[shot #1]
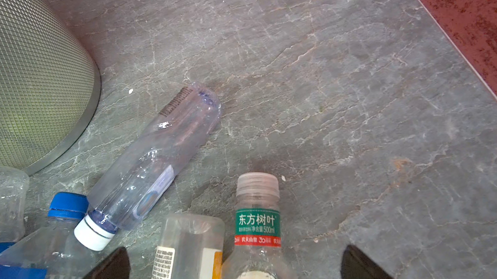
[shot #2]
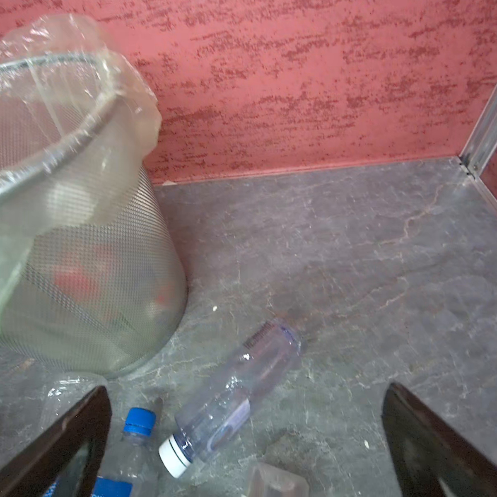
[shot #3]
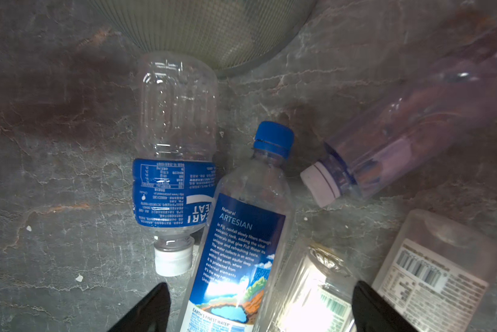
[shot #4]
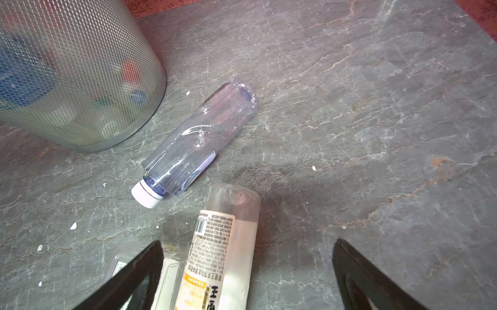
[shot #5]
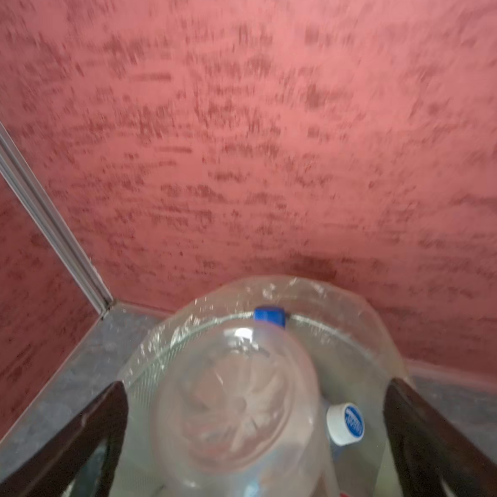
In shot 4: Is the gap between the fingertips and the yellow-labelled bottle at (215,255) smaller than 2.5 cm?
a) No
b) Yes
a)
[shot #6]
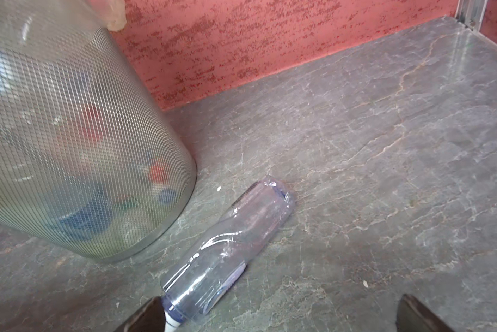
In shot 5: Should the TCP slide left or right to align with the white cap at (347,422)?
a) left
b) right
b)
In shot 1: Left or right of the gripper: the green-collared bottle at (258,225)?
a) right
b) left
a)
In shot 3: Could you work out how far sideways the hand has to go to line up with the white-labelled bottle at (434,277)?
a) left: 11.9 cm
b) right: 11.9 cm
b)
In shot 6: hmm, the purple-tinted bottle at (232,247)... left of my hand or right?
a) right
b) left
b)
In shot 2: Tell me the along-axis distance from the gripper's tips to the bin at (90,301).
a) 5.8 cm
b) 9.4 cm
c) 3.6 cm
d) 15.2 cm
d)
